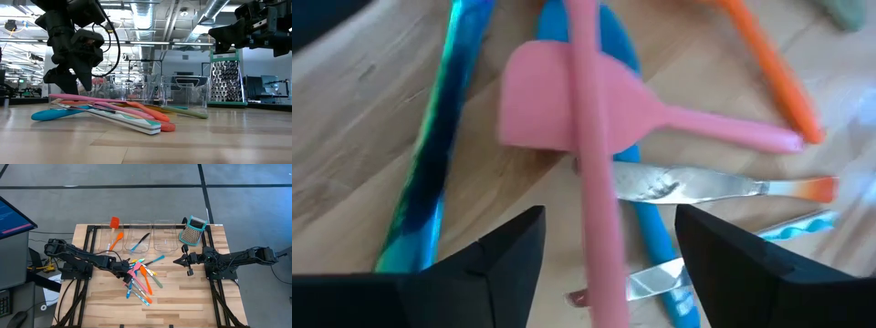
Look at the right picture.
Q1. Shift needed to aim at the slim pink plastic utensil seen at (589,164), excluding any forward motion?
A1. Left by 0.009 m, up by 0.020 m

